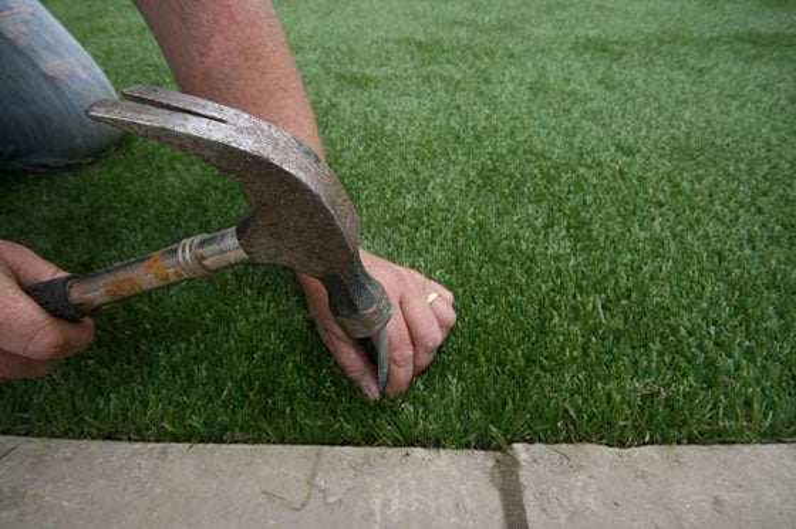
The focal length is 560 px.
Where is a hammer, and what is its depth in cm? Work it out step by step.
Pixel: (260, 236)
Edges: (87, 111), (383, 287)
Size in pixels = sqrt((383 - 87)^2 + (287 - 111)^2) = 344 px
Physical size ≈ 13.4 cm
Distance from the camera = focal length * physical size / size in pixels = 560 * 13.4 / 344 = 21.8 cm
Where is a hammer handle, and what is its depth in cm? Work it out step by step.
Pixel: (140, 276)
Edges: (40, 305), (239, 245)
Size in pixels = sqrt((239 - 40)^2 + (305 - 245)^2) = 208 px
Physical size ≈ 9.2 cm
Distance from the camera = focal length * physical size / size in pixels = 560 * 9.2 / 208 = 24.8 cm
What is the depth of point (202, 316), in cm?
35.5
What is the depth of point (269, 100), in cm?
30.0
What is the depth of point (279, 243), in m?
0.226
